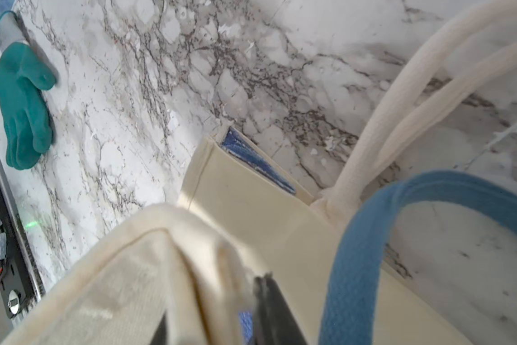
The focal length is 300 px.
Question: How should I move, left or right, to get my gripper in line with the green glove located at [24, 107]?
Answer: left

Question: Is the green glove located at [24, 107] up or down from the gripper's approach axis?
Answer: down

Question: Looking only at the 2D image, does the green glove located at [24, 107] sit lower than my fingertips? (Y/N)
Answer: N

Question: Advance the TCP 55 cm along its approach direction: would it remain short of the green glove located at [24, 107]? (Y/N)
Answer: N

